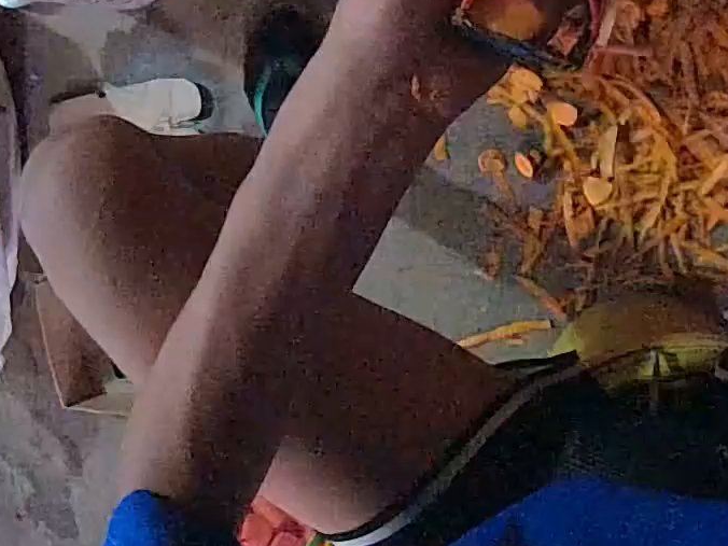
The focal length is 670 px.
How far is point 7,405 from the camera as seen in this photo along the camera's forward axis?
3.673ft

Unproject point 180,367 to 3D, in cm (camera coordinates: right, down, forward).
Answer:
(-8.1, 4.1, 28.2)

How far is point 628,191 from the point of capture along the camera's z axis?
710 millimetres

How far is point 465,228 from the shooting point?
795 mm

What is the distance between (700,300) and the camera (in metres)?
0.713

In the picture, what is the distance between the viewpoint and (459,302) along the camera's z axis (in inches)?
32.21

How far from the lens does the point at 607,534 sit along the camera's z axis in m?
0.256

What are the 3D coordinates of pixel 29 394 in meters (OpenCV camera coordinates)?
(-0.642, 0.230, 1.125)

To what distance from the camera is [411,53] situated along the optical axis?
227mm

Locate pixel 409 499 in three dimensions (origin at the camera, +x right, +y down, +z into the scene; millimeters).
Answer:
(22, 132, 375)

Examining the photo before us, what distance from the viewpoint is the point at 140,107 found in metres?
0.915

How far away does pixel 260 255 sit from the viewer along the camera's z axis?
0.859 feet
